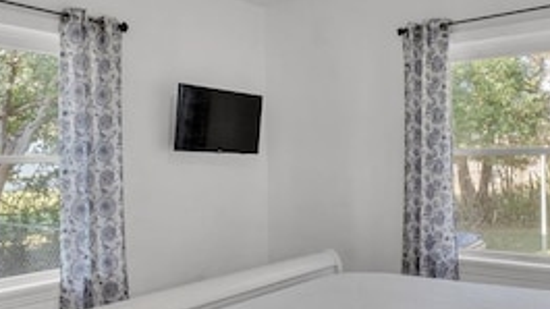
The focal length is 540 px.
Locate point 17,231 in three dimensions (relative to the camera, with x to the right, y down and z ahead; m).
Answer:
(-1.37, 0.42, 3.19)

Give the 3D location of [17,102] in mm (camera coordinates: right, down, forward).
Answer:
(-1383, -285, 3224)

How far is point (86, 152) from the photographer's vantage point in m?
3.18

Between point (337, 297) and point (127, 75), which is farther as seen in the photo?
point (127, 75)

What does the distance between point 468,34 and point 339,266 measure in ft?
5.32

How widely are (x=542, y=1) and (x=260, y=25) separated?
2.16m

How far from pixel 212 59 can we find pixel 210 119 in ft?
1.60

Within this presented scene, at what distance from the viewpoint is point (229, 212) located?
4.05m

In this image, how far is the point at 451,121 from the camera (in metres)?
3.28

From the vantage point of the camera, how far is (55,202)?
328 centimetres

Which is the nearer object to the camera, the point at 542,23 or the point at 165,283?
the point at 542,23

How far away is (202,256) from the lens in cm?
386

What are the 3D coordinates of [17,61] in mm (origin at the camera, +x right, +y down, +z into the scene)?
(-1382, -514, 3221)

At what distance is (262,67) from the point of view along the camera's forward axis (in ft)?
14.3

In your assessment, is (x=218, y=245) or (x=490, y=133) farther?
(x=218, y=245)

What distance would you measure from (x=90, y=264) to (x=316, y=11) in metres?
2.29

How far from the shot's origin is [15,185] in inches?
126

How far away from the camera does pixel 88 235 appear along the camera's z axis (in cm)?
316

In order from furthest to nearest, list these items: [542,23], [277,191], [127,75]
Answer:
1. [277,191]
2. [127,75]
3. [542,23]

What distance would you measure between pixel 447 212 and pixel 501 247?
1.38ft

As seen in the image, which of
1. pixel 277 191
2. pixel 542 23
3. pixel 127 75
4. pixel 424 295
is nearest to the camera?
pixel 424 295

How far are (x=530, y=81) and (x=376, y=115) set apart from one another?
1.02 metres

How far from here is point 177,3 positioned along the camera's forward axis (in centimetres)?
378
